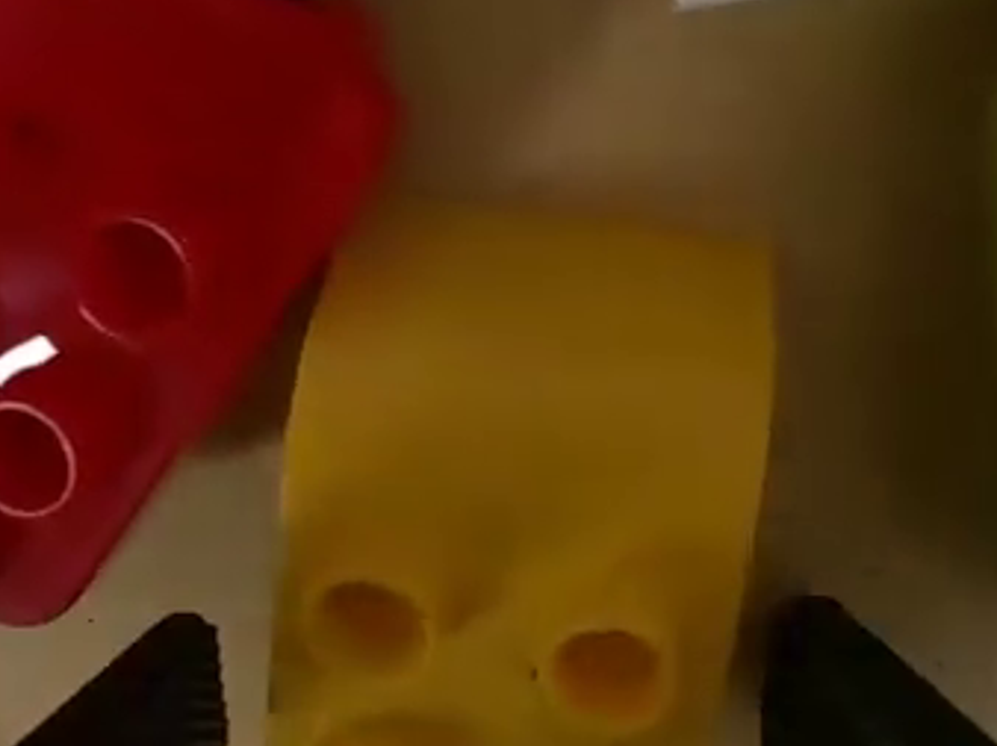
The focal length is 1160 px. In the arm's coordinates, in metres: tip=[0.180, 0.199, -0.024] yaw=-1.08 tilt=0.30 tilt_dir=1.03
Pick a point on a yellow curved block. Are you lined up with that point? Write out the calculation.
Yellow curved block: at (526, 423)
Going straight down, the gripper lands at: (497, 670)
Offset right in the picture ≈ 0.005 m
Offset up in the picture ≈ 0.027 m
Picture right, in the arm's axes = (cos(yaw), sin(yaw)) = (cos(-1.08), sin(-1.08)) = (0.471, -0.882)
Picture up, in the arm's axes = (-sin(yaw), cos(yaw)) = (0.882, 0.471)
Move = offset right × picture right + offset up × picture up = 0.005 × (0.471, -0.882) + 0.027 × (0.882, 0.471) = (0.026, 0.008) m
New position = tip + move = (0.180, 0.199) + (0.026, 0.008) = (0.206, 0.207) m
Distance to move = √(0.026² + 0.008²) = 0.027 m
Lined up (within 0.02 m)? 0.027 ≥ 0.02, so no
